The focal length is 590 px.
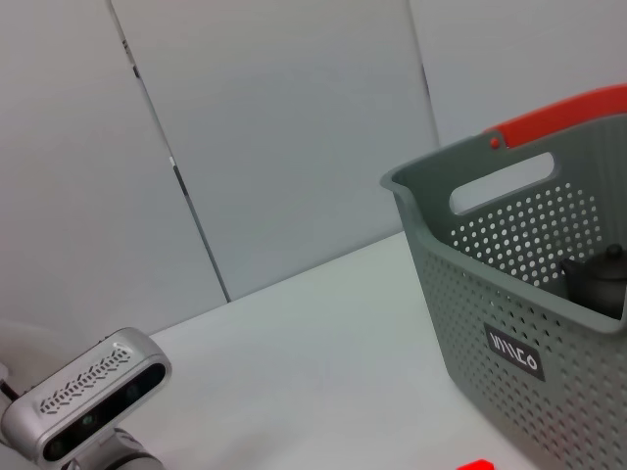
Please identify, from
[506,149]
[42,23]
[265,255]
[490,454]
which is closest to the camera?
[490,454]

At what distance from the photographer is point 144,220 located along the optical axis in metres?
0.840

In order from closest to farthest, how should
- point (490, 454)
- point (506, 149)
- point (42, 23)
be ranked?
point (490, 454)
point (506, 149)
point (42, 23)

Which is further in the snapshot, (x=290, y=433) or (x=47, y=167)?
(x=47, y=167)

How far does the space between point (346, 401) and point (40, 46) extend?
0.572m

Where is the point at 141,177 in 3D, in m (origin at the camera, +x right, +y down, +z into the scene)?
(-0.246, -0.082, 0.823)

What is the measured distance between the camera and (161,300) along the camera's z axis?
2.880 feet

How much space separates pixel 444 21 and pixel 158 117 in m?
0.422

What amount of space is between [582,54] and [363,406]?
0.527 meters

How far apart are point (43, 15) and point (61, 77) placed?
0.076 metres

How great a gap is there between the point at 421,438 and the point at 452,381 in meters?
0.075

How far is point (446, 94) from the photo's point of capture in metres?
0.893

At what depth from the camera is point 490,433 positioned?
1.551 ft

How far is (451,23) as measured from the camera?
0.847m

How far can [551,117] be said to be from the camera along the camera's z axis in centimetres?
54.4

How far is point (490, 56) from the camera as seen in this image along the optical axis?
84.7 centimetres

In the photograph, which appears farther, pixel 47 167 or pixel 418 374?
pixel 47 167

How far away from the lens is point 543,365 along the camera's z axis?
347mm

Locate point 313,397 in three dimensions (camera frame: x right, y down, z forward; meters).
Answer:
(-0.007, 0.160, 0.595)

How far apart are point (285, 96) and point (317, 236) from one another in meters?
0.216

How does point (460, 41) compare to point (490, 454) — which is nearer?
point (490, 454)

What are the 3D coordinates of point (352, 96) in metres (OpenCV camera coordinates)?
(0.047, -0.205, 0.866)

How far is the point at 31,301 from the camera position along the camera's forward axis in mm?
825
